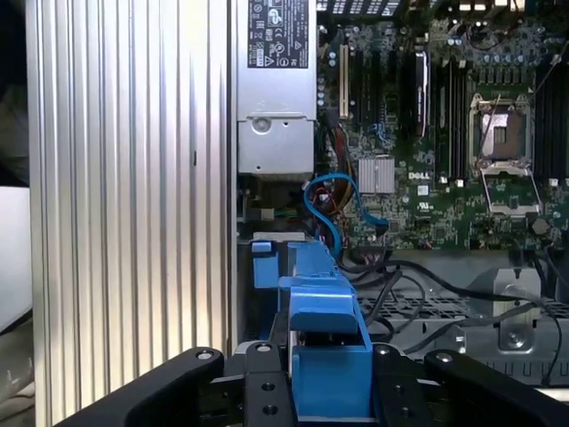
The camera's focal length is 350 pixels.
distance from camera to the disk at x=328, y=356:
10.5 cm
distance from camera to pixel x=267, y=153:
29.0 cm
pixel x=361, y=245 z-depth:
43.6 cm
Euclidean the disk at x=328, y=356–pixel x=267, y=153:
21.0 cm
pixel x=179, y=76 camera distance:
44.7 cm
